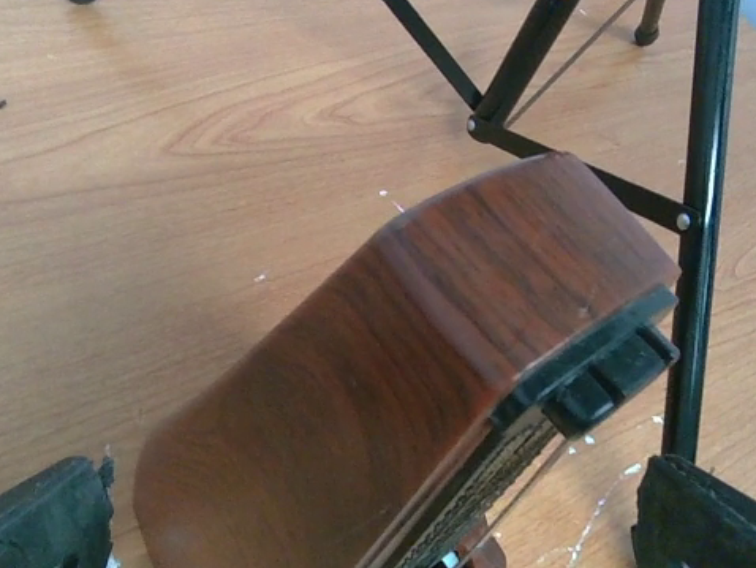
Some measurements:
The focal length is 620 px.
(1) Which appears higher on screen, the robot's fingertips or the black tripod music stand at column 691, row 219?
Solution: In the image, the black tripod music stand at column 691, row 219 appears higher than the robot's fingertips.
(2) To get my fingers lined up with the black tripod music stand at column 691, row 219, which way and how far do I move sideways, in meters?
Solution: Should be 0.119 meters right.
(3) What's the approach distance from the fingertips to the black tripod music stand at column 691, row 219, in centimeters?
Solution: Still 14.4 centimeters.
